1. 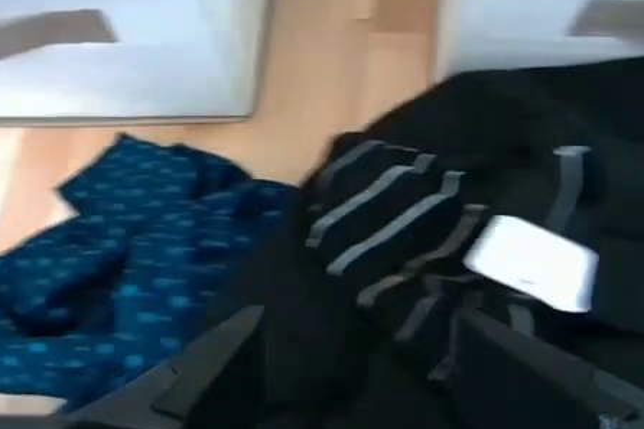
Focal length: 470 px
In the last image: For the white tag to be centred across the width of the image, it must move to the left.
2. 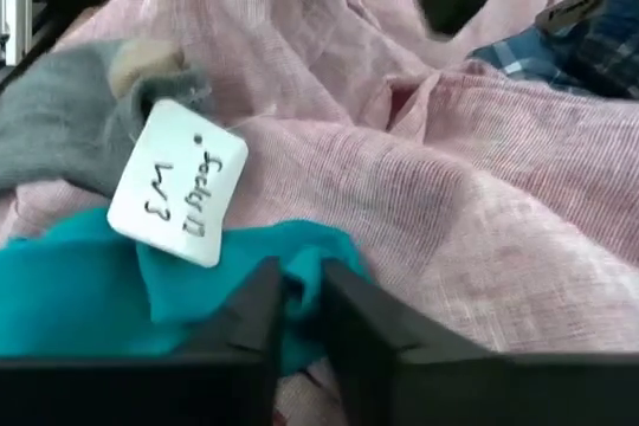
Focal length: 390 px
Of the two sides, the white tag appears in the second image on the left.
